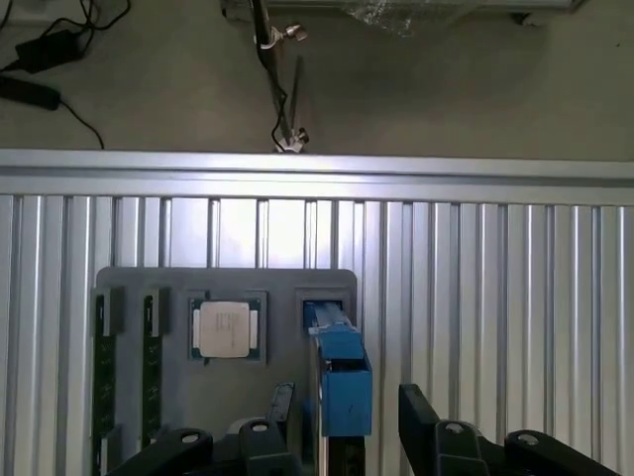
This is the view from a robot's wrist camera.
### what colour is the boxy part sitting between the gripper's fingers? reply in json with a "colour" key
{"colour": "blue"}

### How far is the tray at pixel (280, 317) from where the picture was taken (cm)? Leave out the unit.
30.5

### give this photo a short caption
robot gripper over a tray of computer parts

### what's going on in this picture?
a black gripper is reaching over a flat holder with a square chip and long green circuit boards in it, set on a ridged metal surface.

